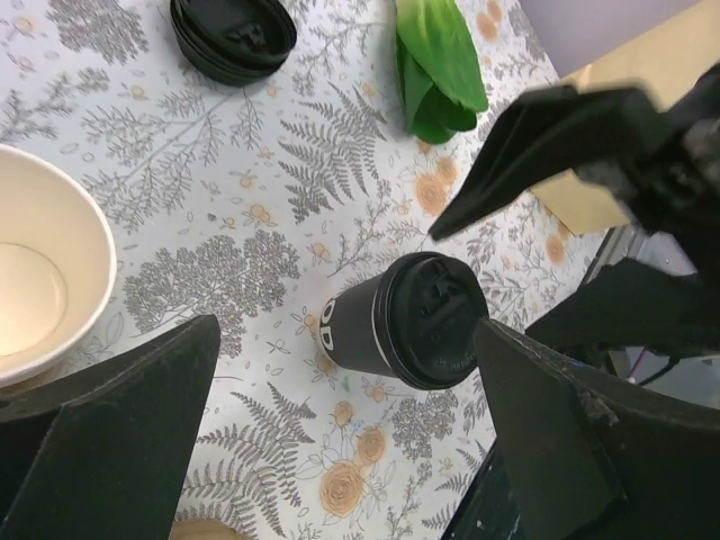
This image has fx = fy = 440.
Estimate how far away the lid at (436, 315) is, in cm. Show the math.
Actual size: about 8.2 cm
Edges: (419, 259), (457, 383)
Size in the image = sqrt((457 - 419)^2 + (383 - 259)^2) = 130 px
Depth = focal length * actual size / size in the image = 440 * 8.2 / 130 = 27.8 cm
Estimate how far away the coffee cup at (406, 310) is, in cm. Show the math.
Actual size: about 8.1 cm
Edges: (388, 376), (423, 252)
Size in the image = sqrt((423 - 388)^2 + (376 - 252)^2) = 129 px
Depth = focal length * actual size / size in the image = 440 * 8.1 / 129 = 27.6 cm
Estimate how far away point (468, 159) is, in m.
0.505
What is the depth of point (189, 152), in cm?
32.5
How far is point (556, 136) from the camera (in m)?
0.167
